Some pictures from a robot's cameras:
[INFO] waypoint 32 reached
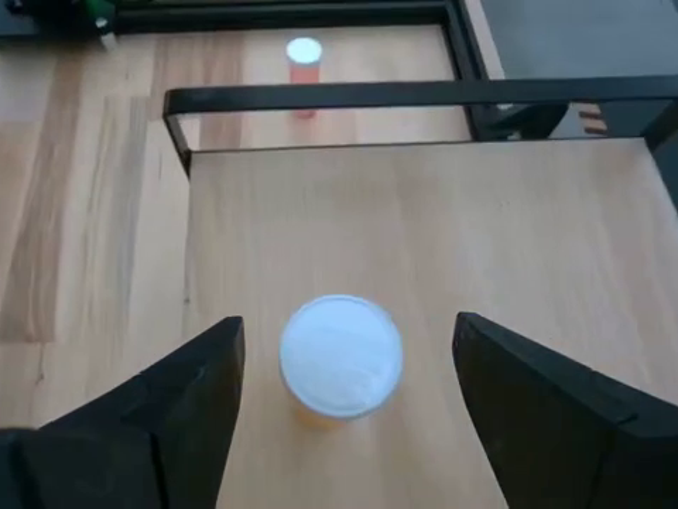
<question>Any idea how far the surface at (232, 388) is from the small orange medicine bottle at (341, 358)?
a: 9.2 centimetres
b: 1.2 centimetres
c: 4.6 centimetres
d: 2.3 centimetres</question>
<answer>d</answer>
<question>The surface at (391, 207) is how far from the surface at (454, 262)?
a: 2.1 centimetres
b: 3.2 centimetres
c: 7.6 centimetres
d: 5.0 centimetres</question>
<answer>b</answer>
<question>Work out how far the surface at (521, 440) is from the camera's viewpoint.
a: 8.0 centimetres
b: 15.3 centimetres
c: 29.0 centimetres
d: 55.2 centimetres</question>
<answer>a</answer>
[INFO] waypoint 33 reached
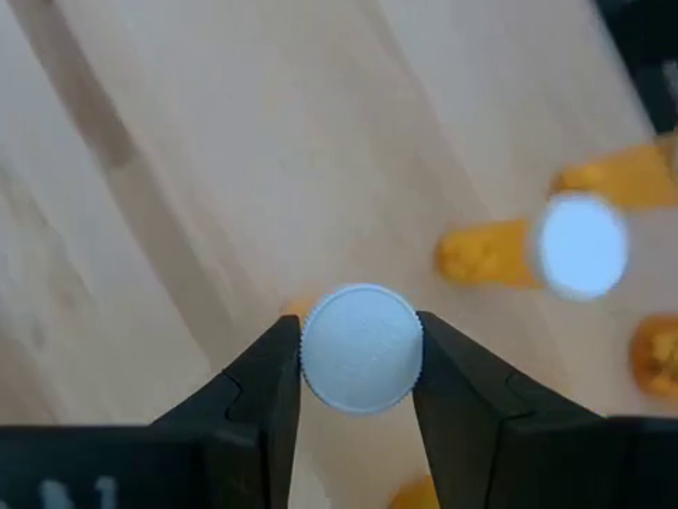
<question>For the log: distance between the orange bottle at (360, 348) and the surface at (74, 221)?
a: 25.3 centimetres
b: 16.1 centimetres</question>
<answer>a</answer>
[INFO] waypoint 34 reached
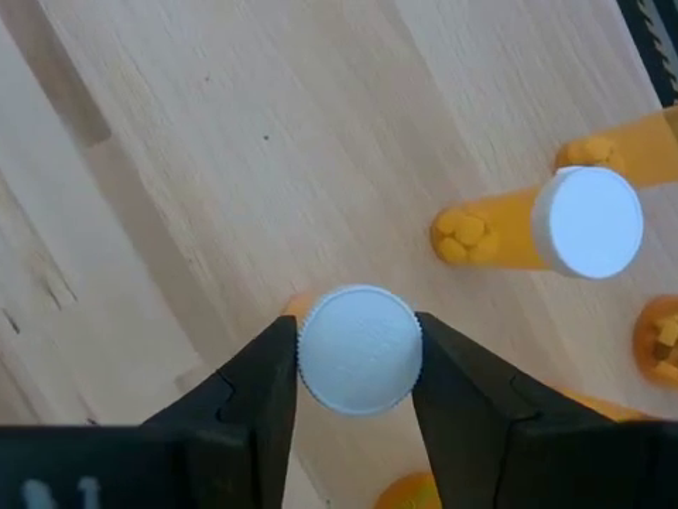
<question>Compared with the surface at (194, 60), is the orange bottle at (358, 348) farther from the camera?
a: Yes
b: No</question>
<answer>b</answer>
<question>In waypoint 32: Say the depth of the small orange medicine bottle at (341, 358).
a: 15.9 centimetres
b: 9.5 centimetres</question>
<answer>b</answer>
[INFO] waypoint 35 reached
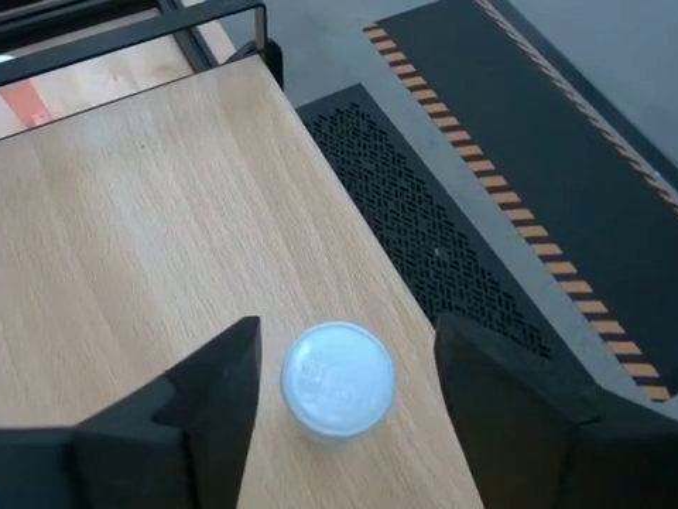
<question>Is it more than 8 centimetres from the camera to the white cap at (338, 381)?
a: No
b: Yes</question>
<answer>b</answer>
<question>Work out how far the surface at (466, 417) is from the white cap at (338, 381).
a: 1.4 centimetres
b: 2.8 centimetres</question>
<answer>b</answer>
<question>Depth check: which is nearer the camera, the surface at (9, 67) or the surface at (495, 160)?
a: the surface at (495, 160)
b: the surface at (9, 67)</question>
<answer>b</answer>
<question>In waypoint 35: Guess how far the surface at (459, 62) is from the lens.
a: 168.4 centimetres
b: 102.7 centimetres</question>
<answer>a</answer>
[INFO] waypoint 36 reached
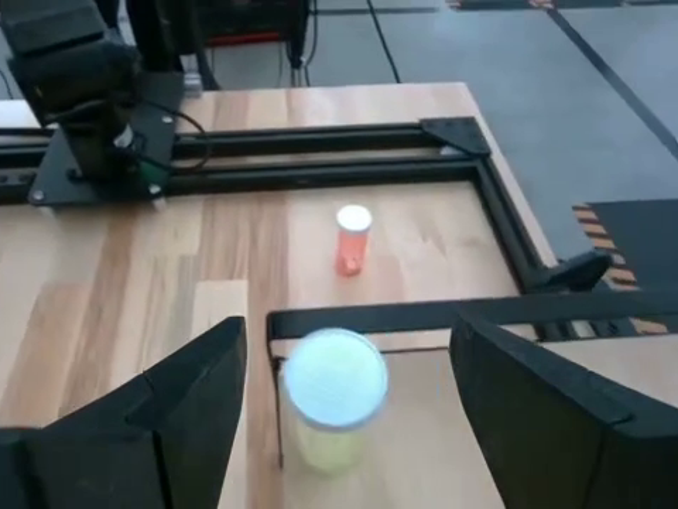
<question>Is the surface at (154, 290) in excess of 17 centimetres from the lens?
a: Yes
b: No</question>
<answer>a</answer>
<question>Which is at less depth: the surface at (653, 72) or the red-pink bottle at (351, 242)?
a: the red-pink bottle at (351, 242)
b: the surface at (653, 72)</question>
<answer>a</answer>
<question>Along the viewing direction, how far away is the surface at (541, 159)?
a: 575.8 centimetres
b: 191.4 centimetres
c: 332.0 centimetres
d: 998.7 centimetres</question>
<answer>b</answer>
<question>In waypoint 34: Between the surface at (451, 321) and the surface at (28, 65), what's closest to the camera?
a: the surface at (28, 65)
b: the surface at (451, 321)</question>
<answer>b</answer>
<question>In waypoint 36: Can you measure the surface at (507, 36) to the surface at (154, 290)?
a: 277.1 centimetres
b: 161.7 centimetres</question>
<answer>a</answer>
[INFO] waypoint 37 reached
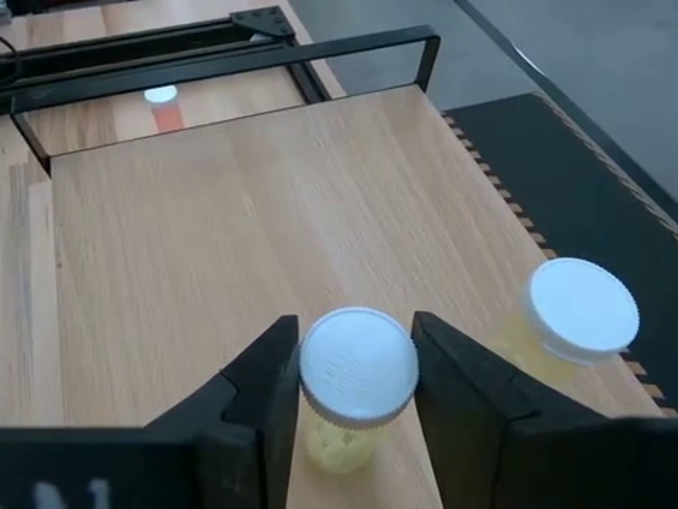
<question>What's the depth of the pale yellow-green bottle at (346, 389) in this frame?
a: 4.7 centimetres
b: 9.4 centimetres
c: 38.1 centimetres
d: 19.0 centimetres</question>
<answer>b</answer>
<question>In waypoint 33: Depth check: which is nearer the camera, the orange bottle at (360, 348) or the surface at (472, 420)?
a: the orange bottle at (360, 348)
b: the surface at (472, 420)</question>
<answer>b</answer>
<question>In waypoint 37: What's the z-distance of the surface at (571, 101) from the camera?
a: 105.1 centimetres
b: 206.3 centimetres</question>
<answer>b</answer>
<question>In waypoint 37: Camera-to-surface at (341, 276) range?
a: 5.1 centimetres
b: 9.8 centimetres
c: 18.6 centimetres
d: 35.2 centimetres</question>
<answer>c</answer>
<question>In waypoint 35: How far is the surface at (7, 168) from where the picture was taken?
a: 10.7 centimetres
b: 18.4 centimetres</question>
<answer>b</answer>
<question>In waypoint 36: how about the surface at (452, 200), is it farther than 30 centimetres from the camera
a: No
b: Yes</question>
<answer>b</answer>
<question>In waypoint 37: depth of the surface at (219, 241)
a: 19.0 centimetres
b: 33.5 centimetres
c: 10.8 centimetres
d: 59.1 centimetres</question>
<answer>a</answer>
